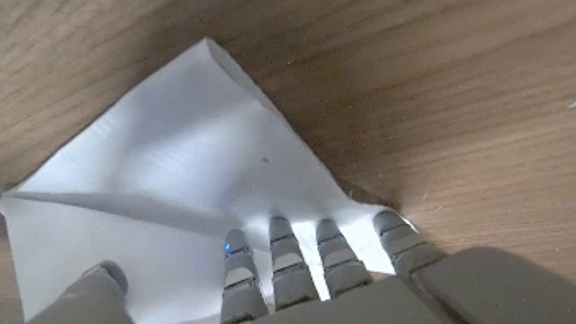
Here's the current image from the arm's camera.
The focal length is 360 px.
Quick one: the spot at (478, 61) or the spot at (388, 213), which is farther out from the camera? the spot at (388, 213)
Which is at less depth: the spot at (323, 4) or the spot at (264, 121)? the spot at (323, 4)
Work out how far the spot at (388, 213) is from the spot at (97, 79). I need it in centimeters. 13 centimetres
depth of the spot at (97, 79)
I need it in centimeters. 12 centimetres
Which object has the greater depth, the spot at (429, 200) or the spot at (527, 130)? the spot at (429, 200)
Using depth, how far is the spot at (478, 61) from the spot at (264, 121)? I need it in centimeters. 6 centimetres
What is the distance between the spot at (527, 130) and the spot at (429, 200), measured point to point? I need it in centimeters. 5 centimetres
